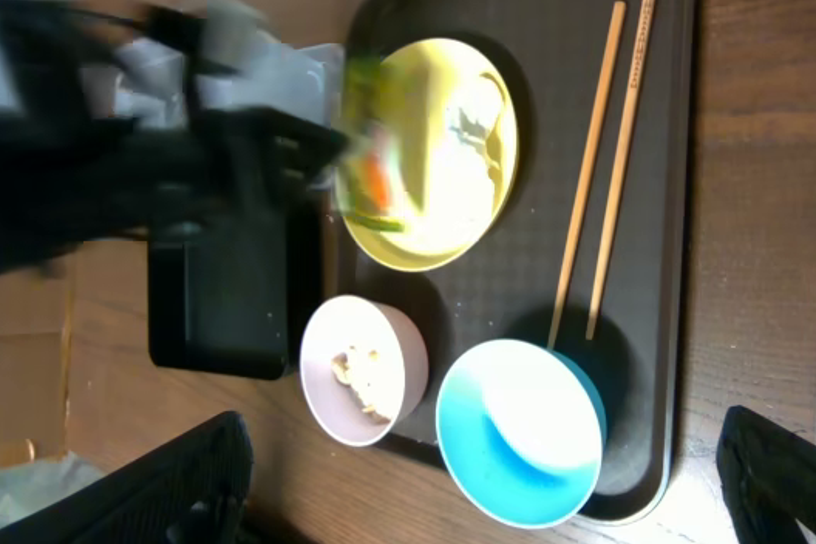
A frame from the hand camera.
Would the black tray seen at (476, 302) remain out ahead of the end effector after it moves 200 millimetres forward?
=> Yep.
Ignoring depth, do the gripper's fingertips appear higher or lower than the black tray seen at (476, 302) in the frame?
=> Lower.
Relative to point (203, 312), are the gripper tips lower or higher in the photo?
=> Lower.
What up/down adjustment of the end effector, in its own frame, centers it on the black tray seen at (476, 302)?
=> Down 11.3 centimetres.
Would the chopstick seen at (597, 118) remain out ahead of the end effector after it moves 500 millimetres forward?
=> Nope.
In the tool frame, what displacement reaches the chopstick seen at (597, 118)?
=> Right 8.0 centimetres, then up 2.4 centimetres, then forward 27.5 centimetres.
